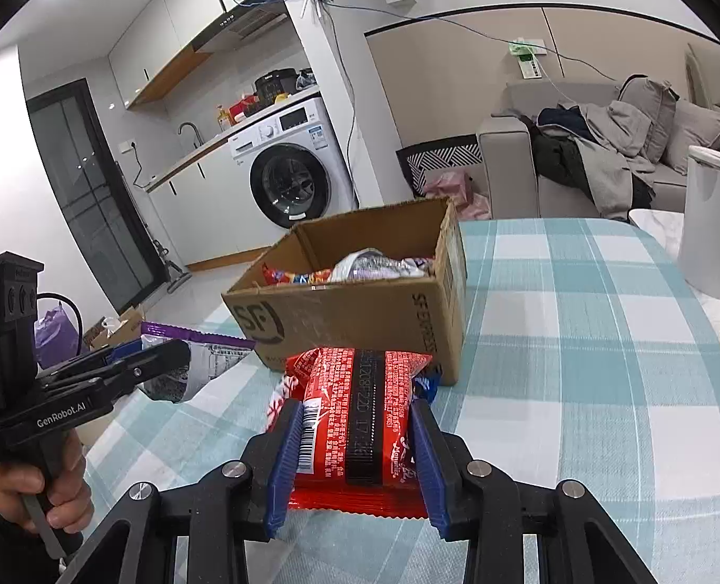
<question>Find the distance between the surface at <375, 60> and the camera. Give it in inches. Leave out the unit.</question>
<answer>67.2</answer>
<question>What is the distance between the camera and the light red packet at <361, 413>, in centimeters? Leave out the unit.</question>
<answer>11.1</answer>
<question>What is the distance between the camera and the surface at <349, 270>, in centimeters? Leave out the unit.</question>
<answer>25.7</answer>
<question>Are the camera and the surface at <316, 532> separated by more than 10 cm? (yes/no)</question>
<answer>yes</answer>
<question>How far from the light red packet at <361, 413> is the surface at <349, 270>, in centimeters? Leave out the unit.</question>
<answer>15.9</answer>
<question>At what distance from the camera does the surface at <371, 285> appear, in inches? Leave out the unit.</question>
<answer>9.0</answer>
